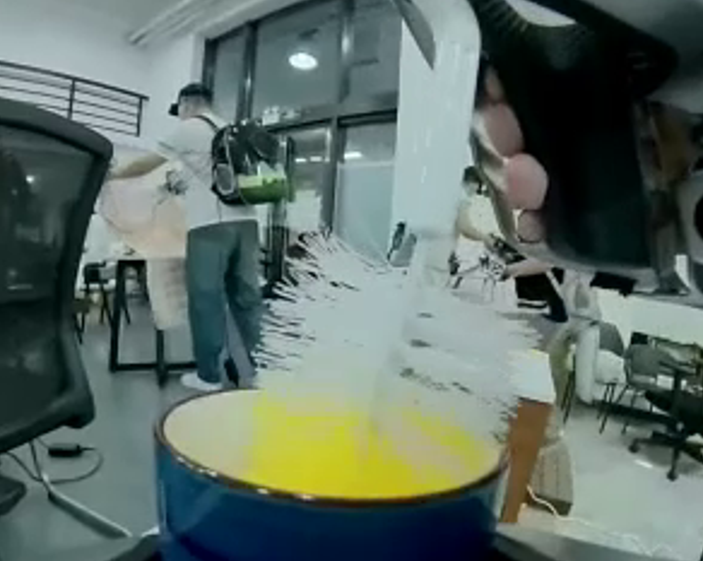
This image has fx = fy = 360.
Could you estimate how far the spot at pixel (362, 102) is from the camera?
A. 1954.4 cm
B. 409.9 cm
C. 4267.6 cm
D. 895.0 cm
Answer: B
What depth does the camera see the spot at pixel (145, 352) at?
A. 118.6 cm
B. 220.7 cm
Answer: B
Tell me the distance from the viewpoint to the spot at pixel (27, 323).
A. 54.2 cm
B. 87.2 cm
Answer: A
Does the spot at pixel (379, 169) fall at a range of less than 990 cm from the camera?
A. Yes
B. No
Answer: A
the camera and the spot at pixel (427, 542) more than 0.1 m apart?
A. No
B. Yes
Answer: A
